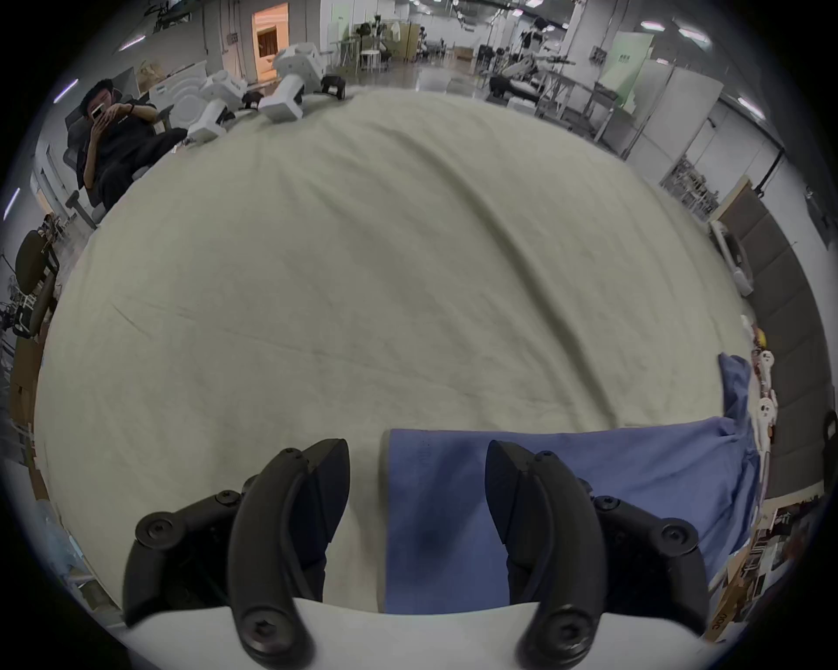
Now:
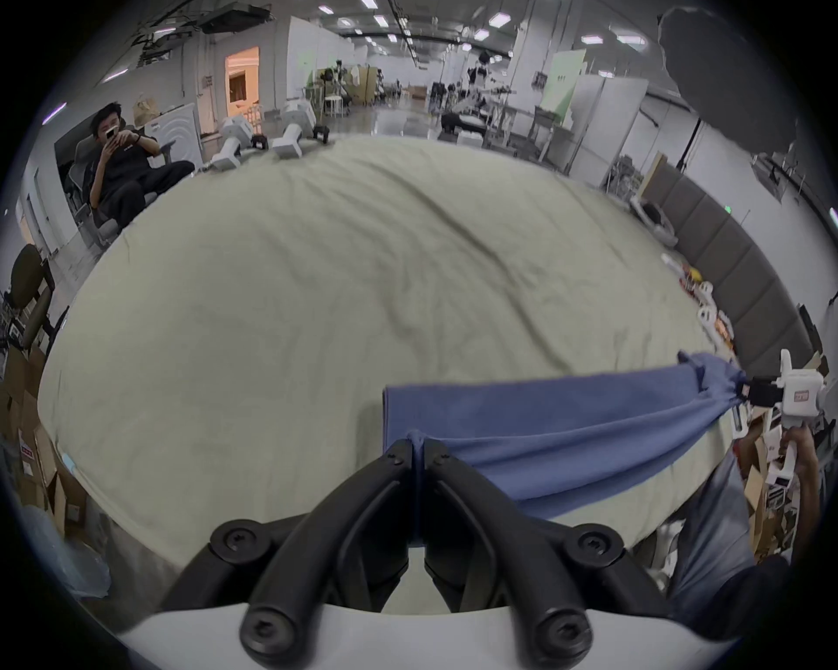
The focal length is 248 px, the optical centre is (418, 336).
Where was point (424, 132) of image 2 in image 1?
[469, 93]
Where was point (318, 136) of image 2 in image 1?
[330, 90]
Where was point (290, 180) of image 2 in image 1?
[261, 164]
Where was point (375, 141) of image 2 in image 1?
[409, 97]
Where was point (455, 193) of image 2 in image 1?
[533, 207]
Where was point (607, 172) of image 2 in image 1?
[670, 170]
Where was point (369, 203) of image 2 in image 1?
[372, 230]
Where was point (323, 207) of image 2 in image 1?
[285, 236]
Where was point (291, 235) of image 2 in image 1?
[218, 319]
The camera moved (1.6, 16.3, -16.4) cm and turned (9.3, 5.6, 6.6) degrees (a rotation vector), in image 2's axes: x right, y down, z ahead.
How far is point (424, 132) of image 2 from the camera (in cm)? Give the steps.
Same point in image 1: (469, 93)
Lens distortion: too large to triangulate
Depth ≈ 290.6 cm
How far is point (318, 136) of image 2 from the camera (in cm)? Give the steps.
Same point in image 1: (330, 90)
Lens distortion: too large to triangulate
Depth ≈ 58.7 cm
